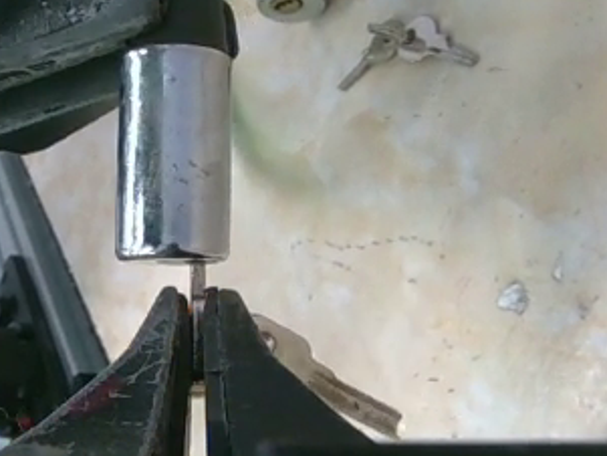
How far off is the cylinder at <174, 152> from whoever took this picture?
14 centimetres
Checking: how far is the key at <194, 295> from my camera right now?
14 centimetres
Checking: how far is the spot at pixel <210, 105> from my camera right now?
14 centimetres
